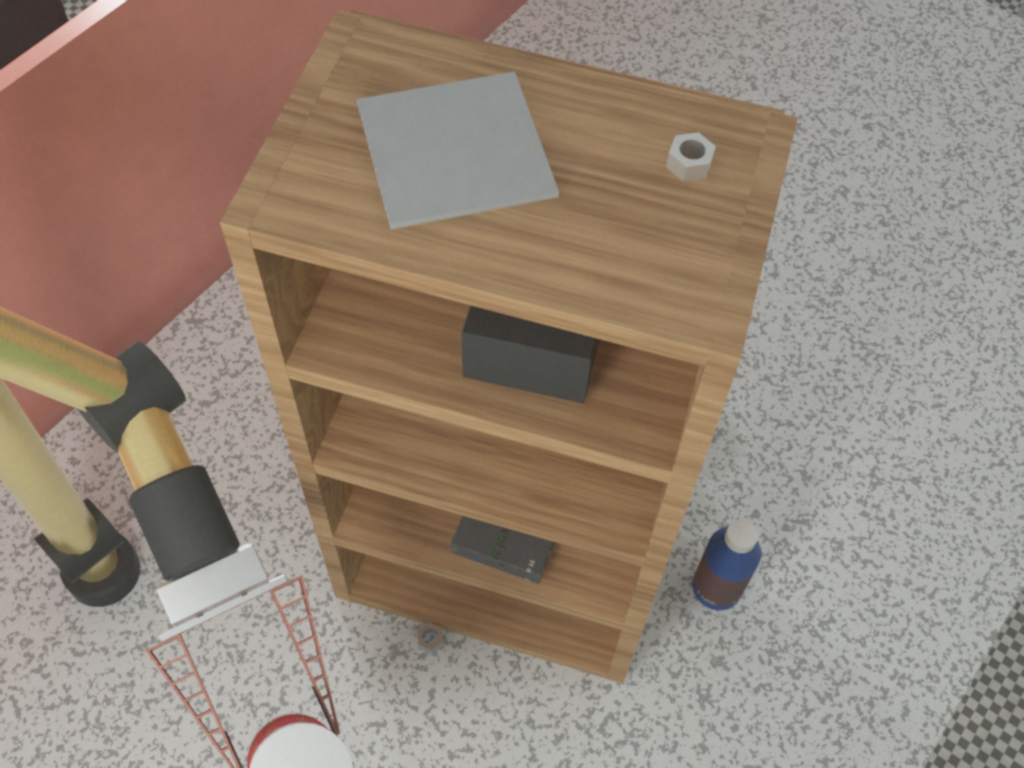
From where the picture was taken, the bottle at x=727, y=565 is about 114.1 centimetres away.
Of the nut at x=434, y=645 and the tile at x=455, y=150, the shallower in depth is the tile.
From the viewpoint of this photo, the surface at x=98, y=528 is 113.9 centimetres away.
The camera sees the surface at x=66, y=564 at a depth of 112.5 centimetres.
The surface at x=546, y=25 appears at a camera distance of 167.9 centimetres.
